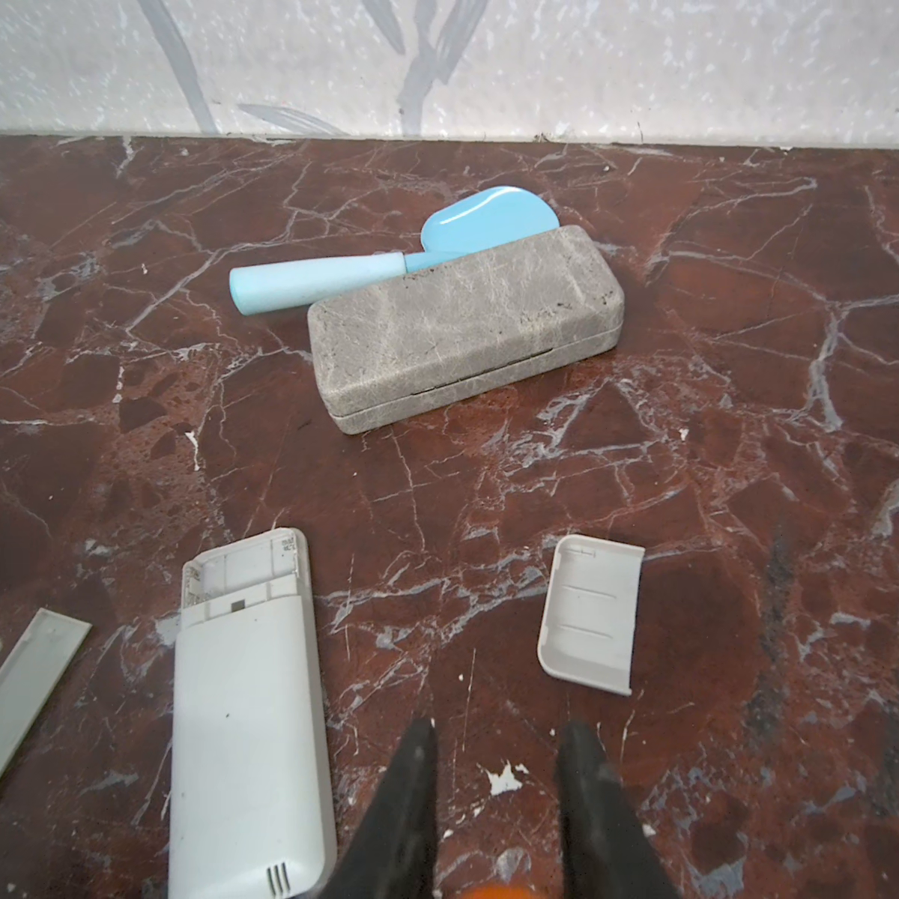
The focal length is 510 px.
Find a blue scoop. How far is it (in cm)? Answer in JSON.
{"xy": [497, 216], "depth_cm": 32.4}
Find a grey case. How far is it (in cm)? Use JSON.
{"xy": [427, 338], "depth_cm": 25.4}
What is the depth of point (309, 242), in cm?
35.8
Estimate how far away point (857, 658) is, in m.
0.197
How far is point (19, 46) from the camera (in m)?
0.458
